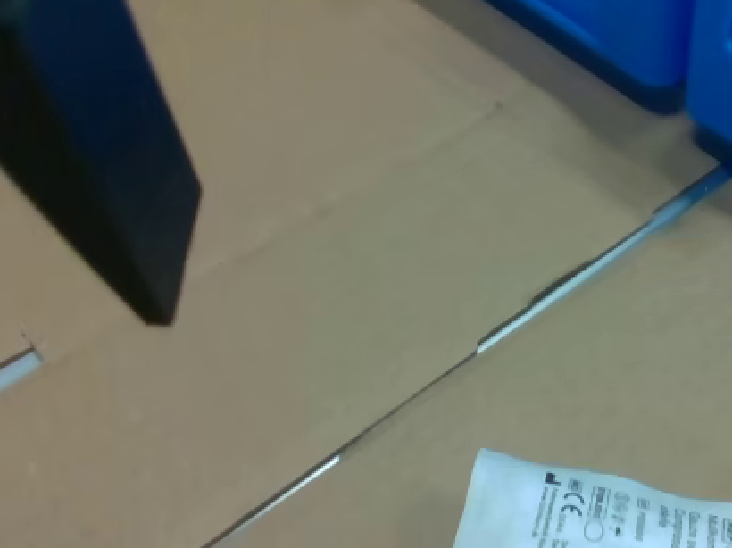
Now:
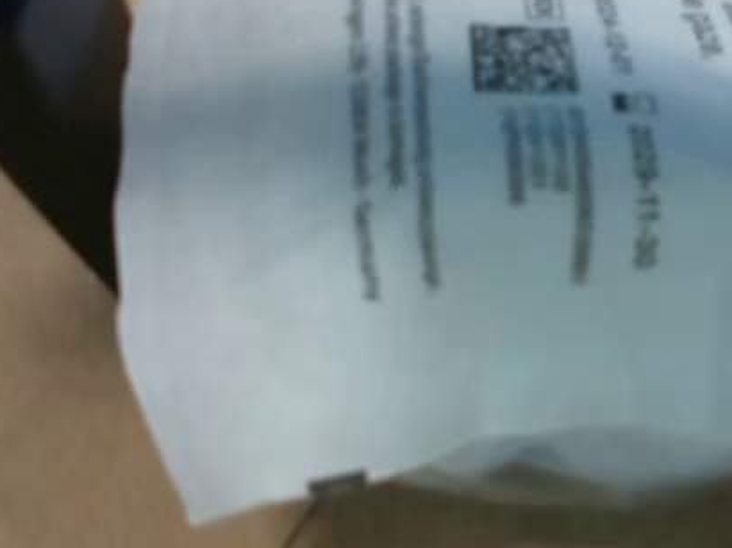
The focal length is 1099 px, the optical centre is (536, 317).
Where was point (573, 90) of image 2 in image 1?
out of view
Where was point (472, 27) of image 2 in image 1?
out of view
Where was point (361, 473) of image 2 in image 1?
out of view
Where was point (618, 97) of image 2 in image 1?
out of view
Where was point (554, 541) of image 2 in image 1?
out of view
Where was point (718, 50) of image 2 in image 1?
out of view
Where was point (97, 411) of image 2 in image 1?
out of view
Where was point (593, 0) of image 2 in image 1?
out of view
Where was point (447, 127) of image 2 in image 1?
out of view
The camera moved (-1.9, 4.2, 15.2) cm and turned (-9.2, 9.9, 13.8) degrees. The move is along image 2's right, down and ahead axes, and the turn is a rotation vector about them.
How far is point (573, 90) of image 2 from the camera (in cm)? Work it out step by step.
Match in image 1: out of view, so can't triangulate
Estimated depth ≈ 8.8 cm
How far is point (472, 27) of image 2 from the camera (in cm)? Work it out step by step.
Match in image 1: out of view, so can't triangulate
Estimated depth ≈ 9.1 cm
